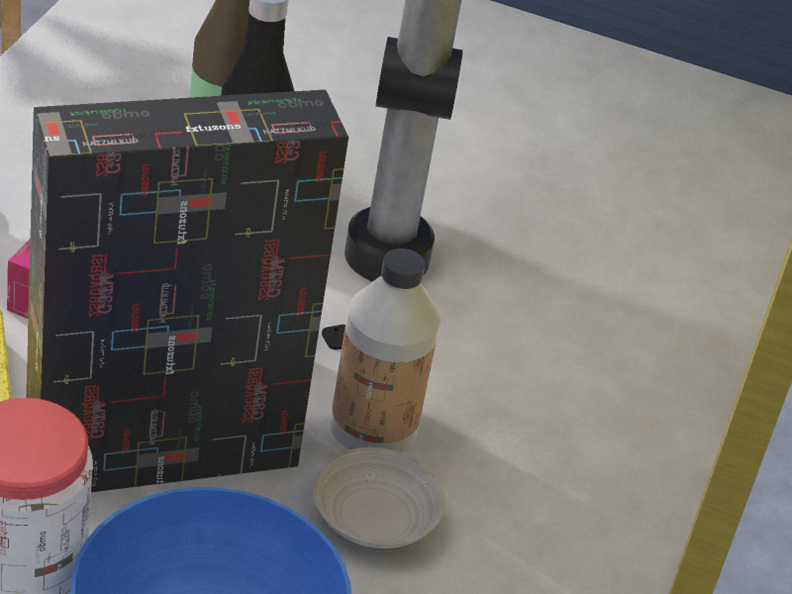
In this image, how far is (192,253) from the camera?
4.136 ft

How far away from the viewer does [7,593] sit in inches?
48.73

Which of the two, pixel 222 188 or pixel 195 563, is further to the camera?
pixel 195 563

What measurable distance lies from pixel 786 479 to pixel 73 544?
5.629 feet

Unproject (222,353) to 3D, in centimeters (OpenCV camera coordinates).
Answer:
(-12.0, 3.9, 132.8)

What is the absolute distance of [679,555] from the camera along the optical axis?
1.42 m

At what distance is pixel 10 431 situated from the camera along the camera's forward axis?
1.21m

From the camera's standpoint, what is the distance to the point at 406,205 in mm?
1569

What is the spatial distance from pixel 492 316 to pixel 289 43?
1.385 feet

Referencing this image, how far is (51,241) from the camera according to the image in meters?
1.22

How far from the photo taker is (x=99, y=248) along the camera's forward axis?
123.4 centimetres

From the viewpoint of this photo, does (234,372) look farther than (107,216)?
Yes

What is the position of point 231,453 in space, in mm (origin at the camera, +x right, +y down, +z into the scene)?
(-120, 114, 1397)

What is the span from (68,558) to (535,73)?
0.83m

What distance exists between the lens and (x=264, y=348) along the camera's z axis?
4.389ft

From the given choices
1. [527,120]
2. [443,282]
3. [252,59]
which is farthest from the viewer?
[527,120]

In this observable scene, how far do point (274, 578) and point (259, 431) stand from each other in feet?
0.41
